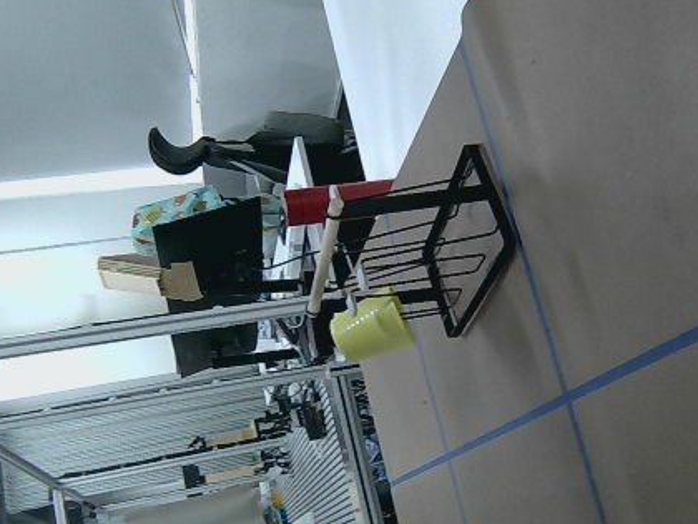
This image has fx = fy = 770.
Input: Confirm or deny: the yellow cup at (378, 330) is wider than 100 millimeters. Answer yes or no.
Output: no
